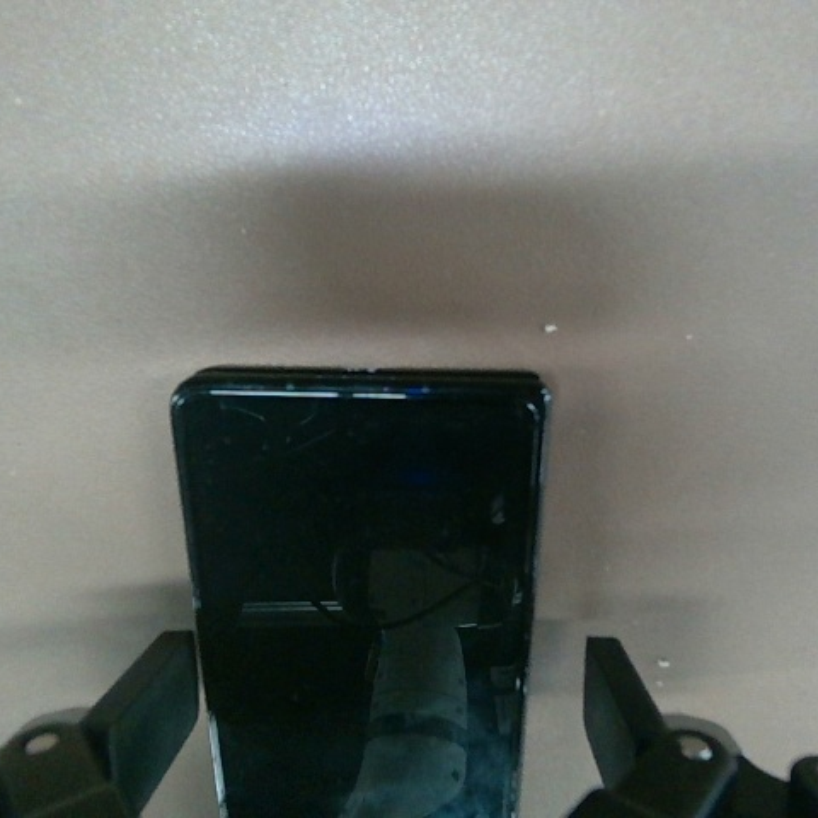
hand lateral shift for the phone located at (x=360, y=563) ... 0.6 cm left
wrist-cam vertical offset from the gripper axis to the phone located at (x=360, y=563) ... 3.3 cm up
